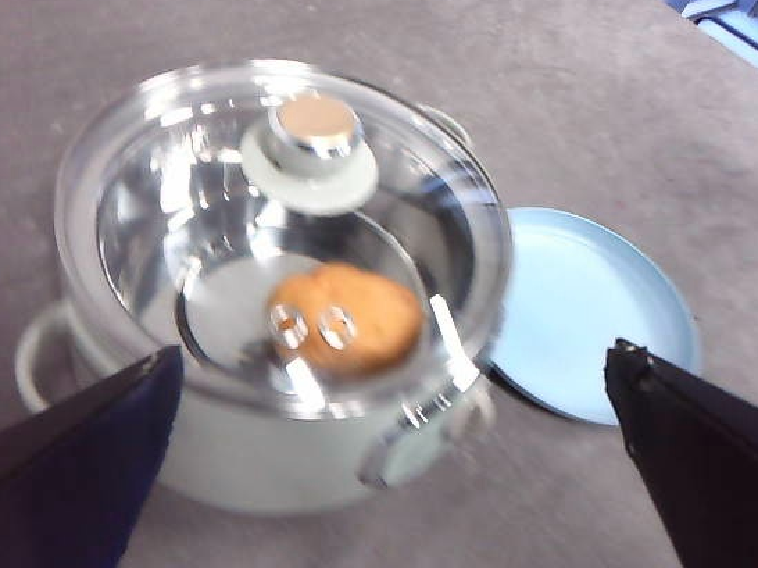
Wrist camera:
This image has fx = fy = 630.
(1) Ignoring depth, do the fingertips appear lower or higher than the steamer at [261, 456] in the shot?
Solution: higher
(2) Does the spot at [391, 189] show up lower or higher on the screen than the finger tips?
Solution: higher
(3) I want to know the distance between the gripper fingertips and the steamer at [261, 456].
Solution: 18.5 cm
